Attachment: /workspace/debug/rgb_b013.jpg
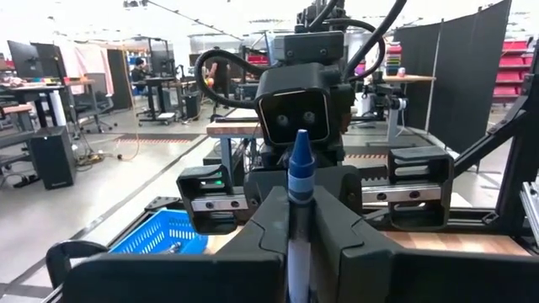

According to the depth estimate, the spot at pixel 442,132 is 3.6 m from the camera.
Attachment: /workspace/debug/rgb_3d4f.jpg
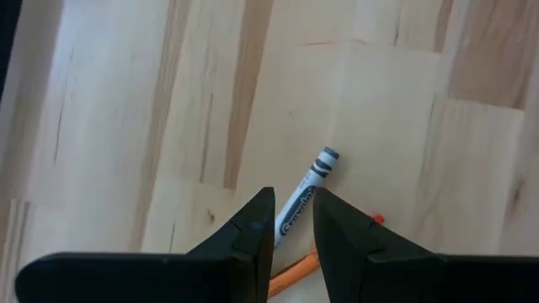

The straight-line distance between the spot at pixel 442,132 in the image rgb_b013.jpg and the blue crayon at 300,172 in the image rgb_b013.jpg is 4.2 m.
